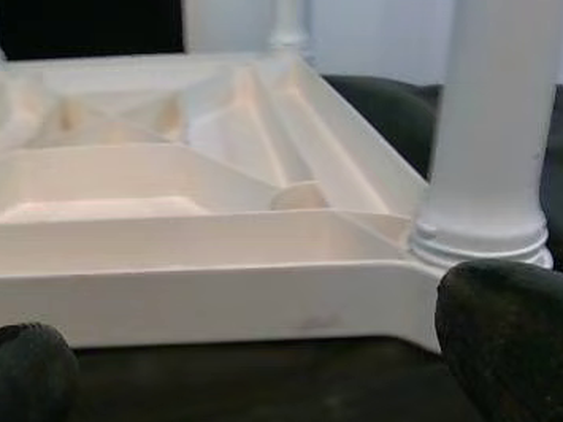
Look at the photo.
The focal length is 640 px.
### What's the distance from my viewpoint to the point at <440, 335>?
Roughly 4 inches from the viewpoint.

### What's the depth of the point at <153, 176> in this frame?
That's 15 inches.

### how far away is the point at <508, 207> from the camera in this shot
It's 9 inches away.

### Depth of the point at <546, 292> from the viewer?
Close to 3 inches.

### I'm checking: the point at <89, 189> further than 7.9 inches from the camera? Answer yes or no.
Yes

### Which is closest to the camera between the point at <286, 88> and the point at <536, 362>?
Closer: the point at <536, 362>

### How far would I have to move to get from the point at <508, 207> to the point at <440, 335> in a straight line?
They're about 5 inches apart.

